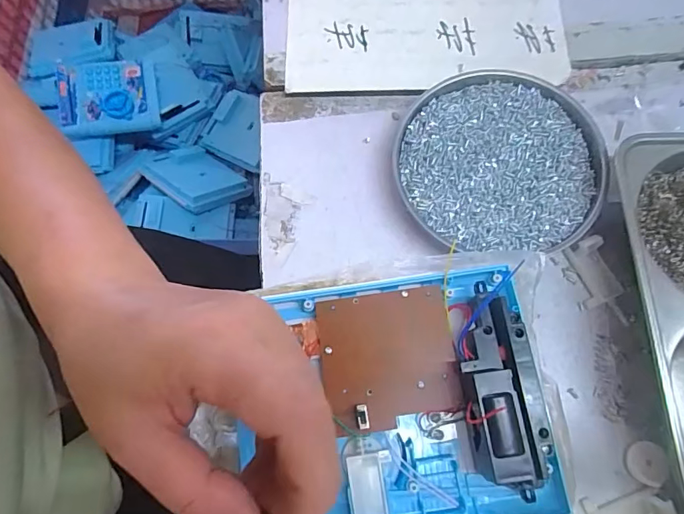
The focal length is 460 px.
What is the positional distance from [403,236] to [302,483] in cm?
20.3

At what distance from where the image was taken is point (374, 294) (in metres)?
0.267

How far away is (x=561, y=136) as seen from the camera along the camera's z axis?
315 millimetres

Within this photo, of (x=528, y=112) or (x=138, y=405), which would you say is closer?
(x=138, y=405)

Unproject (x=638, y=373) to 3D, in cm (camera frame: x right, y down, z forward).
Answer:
(18.3, 7.2, 28.6)

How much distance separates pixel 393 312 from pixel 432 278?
0.099 feet

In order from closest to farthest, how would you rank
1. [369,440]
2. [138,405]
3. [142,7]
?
[138,405]
[369,440]
[142,7]

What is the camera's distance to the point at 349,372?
255 mm

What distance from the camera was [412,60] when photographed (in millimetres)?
348

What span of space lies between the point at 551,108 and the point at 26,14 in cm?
108.9

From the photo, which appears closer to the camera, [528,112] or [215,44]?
[528,112]

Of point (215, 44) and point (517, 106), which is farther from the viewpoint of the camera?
point (215, 44)

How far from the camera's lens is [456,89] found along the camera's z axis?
0.330m

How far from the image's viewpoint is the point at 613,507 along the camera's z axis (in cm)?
26.4

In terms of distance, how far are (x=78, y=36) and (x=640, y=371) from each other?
1.094 metres

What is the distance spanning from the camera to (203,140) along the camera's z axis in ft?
2.859

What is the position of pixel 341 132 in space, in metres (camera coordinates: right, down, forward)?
(0.000, -0.092, 0.343)

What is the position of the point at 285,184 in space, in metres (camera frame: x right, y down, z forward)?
(-0.041, -0.052, 0.330)

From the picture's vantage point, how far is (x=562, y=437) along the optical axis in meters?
0.250

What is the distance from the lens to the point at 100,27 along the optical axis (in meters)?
0.951

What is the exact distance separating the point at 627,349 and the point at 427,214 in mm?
151

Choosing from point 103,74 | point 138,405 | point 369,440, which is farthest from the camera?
point 103,74

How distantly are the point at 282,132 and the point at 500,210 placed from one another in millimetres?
167
